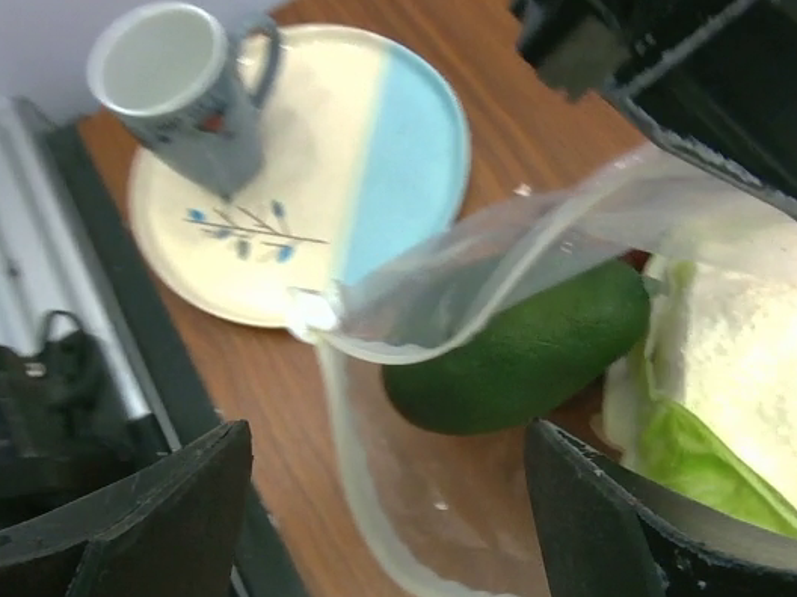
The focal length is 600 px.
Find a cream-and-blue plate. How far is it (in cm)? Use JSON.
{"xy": [364, 175], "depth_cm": 35.5}
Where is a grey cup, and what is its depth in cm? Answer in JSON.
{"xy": [162, 67], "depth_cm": 29.7}
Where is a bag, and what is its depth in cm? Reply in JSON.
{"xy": [436, 502], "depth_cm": 30.4}
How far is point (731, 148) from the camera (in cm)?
10.0
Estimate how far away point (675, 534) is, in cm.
7.7
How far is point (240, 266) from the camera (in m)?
0.349
